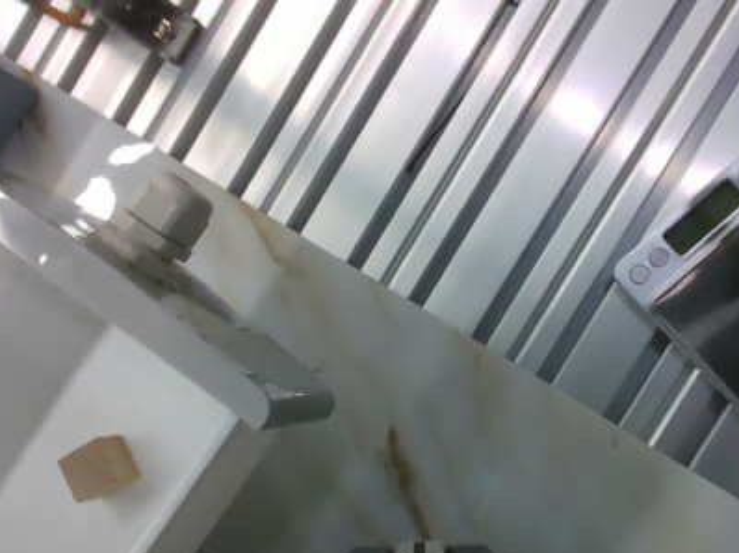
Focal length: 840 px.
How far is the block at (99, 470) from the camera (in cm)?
33.0
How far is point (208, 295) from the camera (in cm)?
32.9
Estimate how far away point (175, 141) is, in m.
0.48
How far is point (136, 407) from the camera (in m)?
0.35
